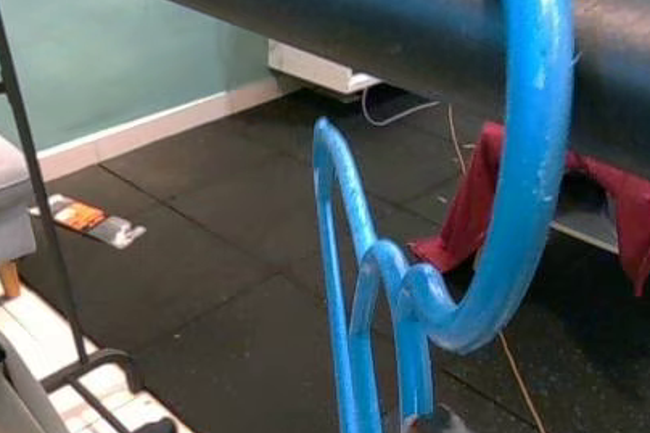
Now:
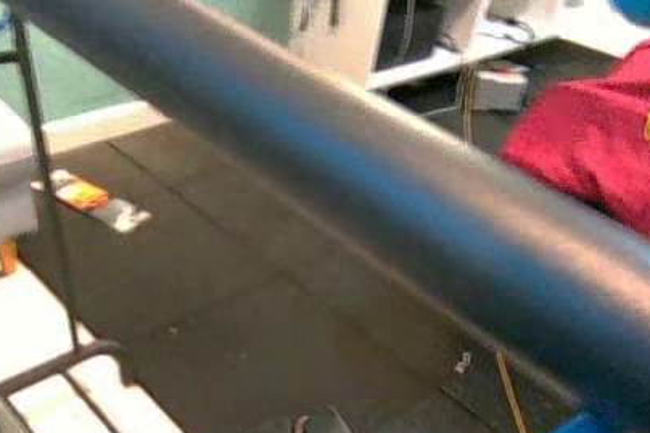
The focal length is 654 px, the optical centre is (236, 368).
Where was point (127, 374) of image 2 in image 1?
[134, 381]
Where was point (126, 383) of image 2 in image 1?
[134, 390]
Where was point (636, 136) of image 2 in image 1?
hidden
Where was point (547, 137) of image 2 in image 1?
hidden
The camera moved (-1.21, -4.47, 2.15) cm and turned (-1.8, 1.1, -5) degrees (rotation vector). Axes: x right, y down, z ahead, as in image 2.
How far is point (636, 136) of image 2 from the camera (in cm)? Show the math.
Match in image 1: hidden, so can't triangulate
Depth: about 103.5 cm
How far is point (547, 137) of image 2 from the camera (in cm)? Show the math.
Match in image 1: hidden, so can't triangulate
Depth: about 108.2 cm
